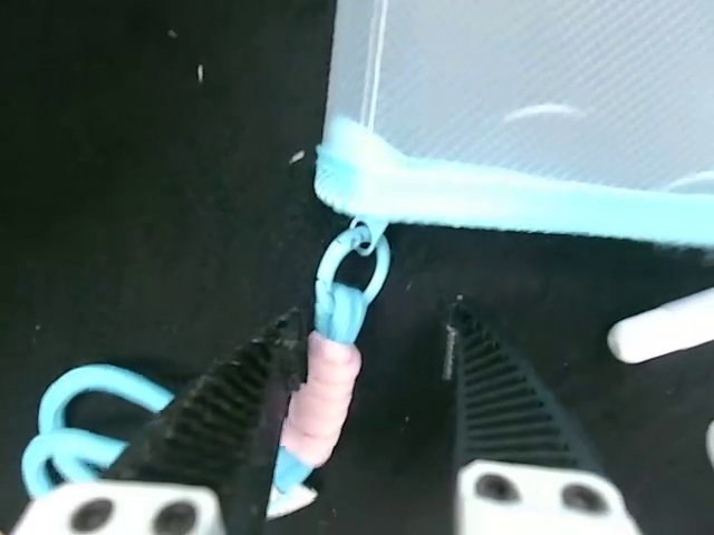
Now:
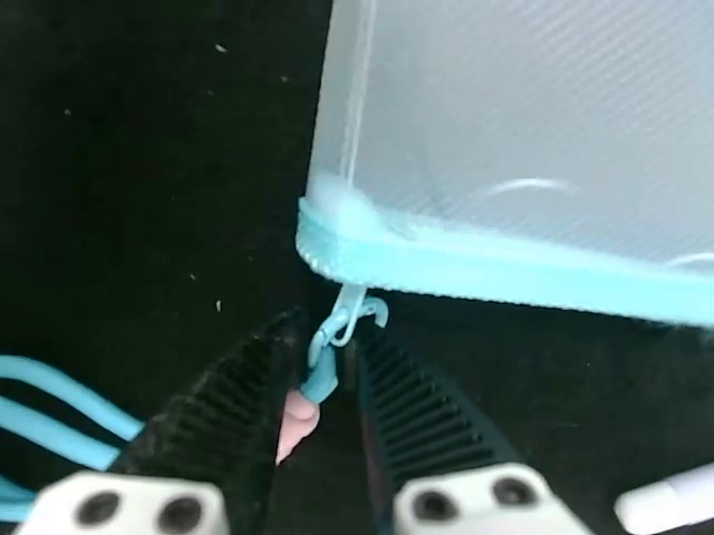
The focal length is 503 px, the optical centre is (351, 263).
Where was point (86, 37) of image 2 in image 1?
out of view
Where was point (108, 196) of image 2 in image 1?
out of view
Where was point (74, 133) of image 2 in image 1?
out of view
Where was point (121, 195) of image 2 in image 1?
out of view
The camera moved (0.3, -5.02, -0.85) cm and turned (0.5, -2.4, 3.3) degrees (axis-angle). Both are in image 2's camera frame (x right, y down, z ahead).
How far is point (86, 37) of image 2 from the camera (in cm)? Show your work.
In image 1: out of view, so can't triangulate
Estimated depth: about 10.6 cm
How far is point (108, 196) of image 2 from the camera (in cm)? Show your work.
In image 1: out of view, so can't triangulate
Estimated depth: about 11.8 cm
